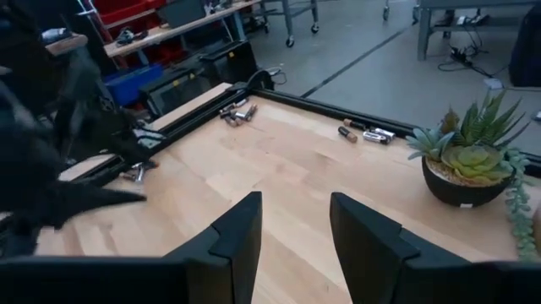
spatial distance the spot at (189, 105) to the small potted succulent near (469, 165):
73.3 centimetres.
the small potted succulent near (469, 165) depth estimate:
32.7 centimetres.
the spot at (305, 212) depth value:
43.1 centimetres.
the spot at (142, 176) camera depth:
61.0 centimetres.
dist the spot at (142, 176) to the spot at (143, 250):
21.1 centimetres.
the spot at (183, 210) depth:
49.9 centimetres.
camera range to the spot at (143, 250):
44.8 centimetres.
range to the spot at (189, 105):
84.4 centimetres.
